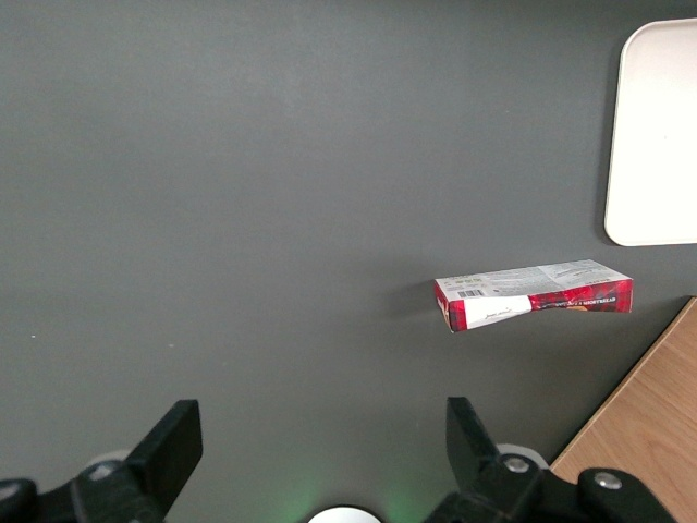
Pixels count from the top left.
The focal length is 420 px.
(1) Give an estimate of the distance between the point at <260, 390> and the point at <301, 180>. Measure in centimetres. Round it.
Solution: That's roughly 32 cm.
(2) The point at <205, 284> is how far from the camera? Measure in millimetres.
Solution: Around 601 mm.
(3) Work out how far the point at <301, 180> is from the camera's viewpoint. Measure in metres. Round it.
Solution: Roughly 0.56 m from the viewpoint.
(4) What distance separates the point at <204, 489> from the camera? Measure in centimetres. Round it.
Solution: Roughly 70 cm.
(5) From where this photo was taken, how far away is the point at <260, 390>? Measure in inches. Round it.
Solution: About 25 in from the camera.
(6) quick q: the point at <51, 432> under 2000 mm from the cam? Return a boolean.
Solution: true
